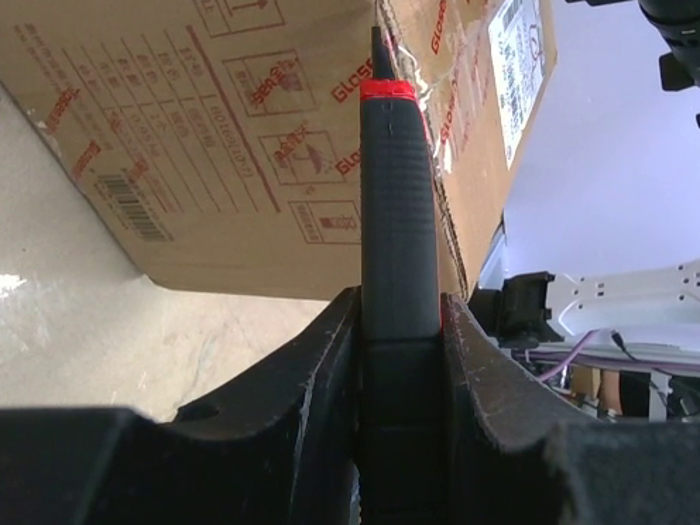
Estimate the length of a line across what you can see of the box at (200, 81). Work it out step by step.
Real size: about 28.4 cm
Edge pixels: (2, 81), (545, 81)
Size in pixels = 545 - 2 = 543 px
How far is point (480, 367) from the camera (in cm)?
8.9
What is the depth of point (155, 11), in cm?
18.0
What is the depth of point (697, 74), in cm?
32.1
